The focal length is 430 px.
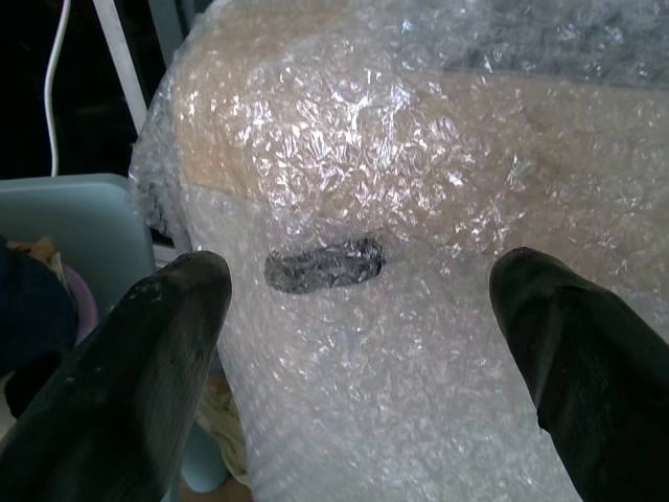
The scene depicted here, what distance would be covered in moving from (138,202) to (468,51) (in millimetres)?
187

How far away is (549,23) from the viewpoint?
116mm

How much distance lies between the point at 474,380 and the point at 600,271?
0.178 ft

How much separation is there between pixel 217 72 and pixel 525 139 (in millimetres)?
109

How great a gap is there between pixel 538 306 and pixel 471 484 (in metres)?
0.114

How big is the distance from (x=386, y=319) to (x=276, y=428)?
3.86 inches

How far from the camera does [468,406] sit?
151 mm

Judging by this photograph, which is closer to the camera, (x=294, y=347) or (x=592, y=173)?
(x=592, y=173)

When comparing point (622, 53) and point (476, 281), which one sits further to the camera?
point (476, 281)

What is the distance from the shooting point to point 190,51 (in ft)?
0.542

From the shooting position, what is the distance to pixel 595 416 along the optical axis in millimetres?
66

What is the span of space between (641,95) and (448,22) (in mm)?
56

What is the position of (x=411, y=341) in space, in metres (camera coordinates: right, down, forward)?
(0.026, 0.033, 0.153)

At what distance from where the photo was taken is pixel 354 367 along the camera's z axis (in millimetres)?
168

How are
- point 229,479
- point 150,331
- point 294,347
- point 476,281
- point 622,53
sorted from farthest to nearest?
point 229,479
point 294,347
point 476,281
point 622,53
point 150,331

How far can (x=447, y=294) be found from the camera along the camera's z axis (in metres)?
0.142

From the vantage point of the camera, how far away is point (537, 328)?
0.266 feet

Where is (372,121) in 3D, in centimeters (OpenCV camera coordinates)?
(1.1, -4.0, 13.2)

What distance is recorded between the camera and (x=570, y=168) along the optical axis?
0.386ft

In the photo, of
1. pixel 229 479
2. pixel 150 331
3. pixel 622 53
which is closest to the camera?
pixel 150 331

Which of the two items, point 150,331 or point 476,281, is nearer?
point 150,331

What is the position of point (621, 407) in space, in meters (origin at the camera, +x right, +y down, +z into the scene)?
(0.040, 0.022, 0.060)

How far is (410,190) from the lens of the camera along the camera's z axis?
0.134 meters
